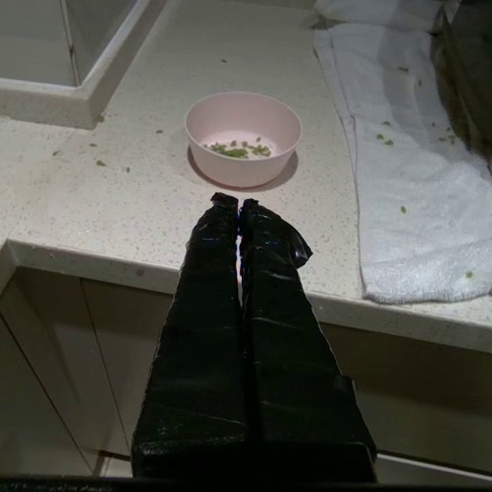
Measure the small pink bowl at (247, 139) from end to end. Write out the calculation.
True size ≈ 11.4 cm
Opposite edges: (190, 139), (299, 139)
Size in the image = 299 - 190 = 109 px
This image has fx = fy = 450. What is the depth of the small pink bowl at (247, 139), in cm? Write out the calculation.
Distance from the camera = focal length × true size / size in the image = 450 × 11.4 / 109 = 47.1 cm
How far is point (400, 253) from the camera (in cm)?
39.9
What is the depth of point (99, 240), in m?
0.405
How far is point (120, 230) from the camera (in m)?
0.414
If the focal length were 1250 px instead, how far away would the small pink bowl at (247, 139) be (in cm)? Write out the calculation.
Distance from the camera = focal length × true size / size in the image = 1250 × 11.4 / 109 = 130.7 cm
